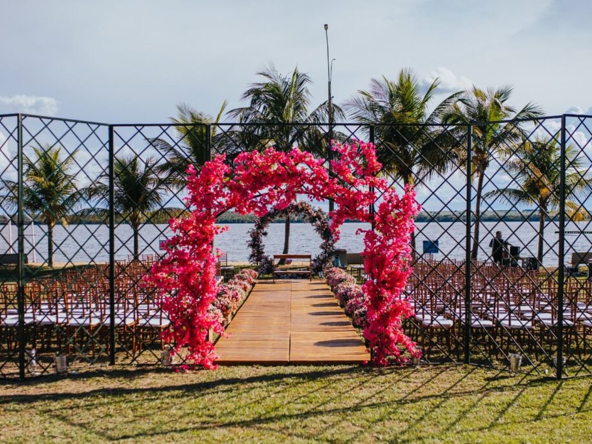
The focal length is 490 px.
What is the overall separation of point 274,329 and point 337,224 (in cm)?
277

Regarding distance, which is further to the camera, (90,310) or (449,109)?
(449,109)

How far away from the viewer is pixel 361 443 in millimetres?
4811

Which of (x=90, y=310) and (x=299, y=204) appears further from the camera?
(x=299, y=204)

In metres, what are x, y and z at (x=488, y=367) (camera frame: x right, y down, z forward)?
(2.87, 2.17, 7.25)

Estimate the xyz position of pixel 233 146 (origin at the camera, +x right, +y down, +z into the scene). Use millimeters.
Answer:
(-2655, -3197, 20774)

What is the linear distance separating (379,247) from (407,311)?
3.43 ft

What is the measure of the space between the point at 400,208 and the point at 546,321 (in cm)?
341

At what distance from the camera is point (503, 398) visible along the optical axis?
5966 millimetres

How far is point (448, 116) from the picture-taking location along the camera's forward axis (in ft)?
63.5

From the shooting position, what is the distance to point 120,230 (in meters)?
64.6

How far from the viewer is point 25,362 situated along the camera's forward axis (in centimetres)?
765

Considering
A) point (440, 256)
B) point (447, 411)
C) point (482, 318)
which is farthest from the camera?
point (440, 256)

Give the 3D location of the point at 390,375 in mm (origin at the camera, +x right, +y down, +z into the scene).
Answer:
(1335, 2167, 6887)

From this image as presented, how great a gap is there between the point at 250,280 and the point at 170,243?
327 inches

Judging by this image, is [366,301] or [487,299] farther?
[487,299]

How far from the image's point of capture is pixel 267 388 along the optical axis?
6.33 meters

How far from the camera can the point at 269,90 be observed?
2215 centimetres

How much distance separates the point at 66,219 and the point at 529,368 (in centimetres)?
1925

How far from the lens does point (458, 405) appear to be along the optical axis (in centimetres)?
576

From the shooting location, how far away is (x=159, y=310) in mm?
7801

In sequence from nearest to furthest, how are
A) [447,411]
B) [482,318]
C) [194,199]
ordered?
[447,411], [194,199], [482,318]

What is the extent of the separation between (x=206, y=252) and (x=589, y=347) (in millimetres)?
6447
